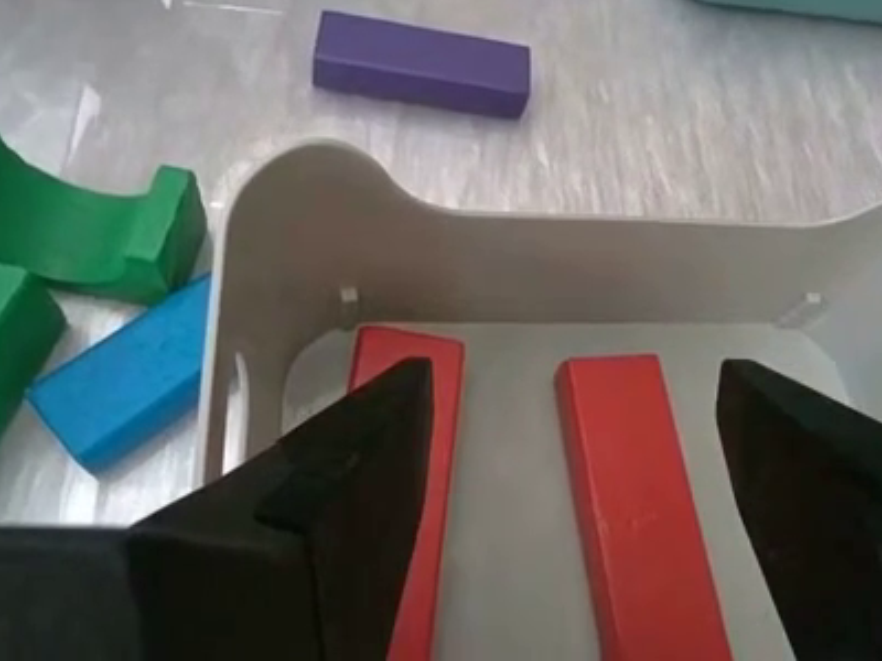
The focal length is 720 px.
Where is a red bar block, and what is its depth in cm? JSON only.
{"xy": [642, 538], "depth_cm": 18.2}
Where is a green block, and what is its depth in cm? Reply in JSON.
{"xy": [102, 243], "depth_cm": 19.7}
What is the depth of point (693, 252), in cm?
19.6
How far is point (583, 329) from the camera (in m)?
0.225
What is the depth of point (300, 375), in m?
0.200
